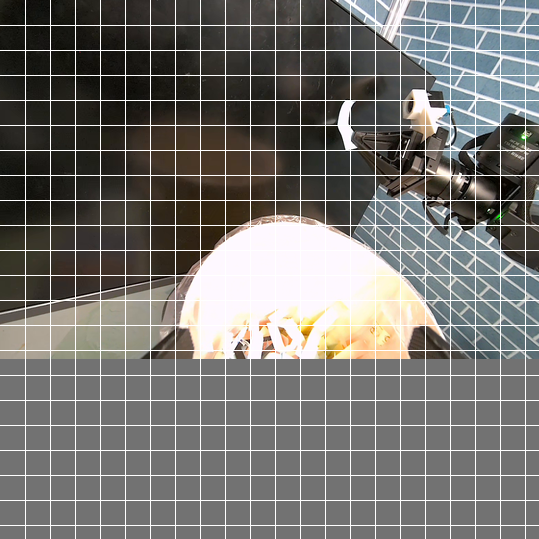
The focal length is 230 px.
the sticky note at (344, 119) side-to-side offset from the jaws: 6.3 centimeters to the right
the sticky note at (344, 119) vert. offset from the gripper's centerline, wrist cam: 3.1 centimeters up
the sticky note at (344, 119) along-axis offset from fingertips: 29.1 centimeters
